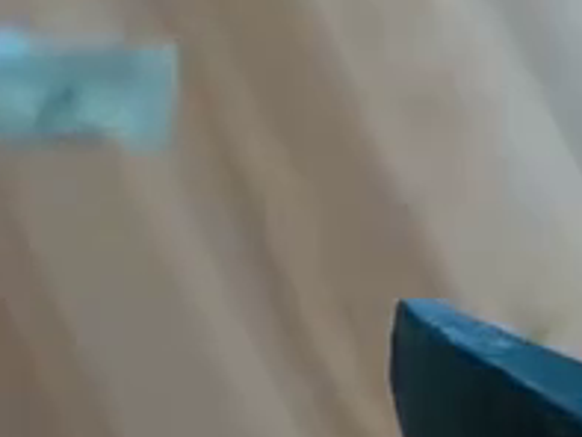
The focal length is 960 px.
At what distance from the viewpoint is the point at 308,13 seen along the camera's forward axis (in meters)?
0.311

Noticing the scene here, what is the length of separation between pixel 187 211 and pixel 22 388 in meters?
0.071

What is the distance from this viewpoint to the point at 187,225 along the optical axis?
0.288 metres

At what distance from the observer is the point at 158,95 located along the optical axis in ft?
0.942

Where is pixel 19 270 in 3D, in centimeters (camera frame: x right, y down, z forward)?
(-7.7, 1.5, 26.5)

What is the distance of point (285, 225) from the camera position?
301 millimetres

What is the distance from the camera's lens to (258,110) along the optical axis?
301 mm

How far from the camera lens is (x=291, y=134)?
1.001 ft

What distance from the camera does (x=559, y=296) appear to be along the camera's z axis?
0.338 m

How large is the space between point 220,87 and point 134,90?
28mm

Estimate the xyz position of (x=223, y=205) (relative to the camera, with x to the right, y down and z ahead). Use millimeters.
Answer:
(-22, -4, 293)

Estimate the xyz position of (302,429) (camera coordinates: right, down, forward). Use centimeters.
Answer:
(0.1, 6.2, 29.7)

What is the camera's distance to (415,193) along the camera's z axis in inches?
12.62

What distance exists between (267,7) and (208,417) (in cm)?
12.7

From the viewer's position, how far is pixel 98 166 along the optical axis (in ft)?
0.913
